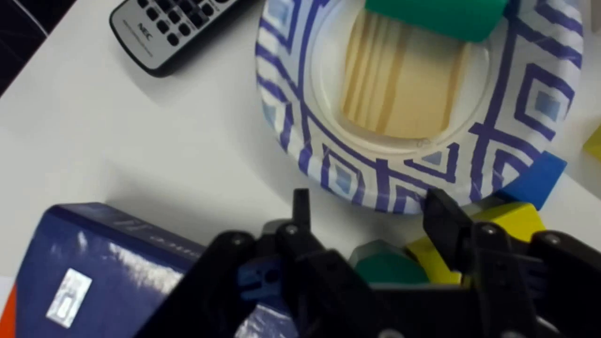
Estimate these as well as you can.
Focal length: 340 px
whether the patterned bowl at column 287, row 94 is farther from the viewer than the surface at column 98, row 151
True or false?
false

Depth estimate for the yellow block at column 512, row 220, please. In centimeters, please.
about 16.6 centimeters

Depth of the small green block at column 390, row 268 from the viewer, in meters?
about 0.165 meters

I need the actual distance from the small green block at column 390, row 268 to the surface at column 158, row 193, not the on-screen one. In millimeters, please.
about 146 millimeters

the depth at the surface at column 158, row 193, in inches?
about 8.5 inches

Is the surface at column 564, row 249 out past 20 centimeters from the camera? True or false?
false

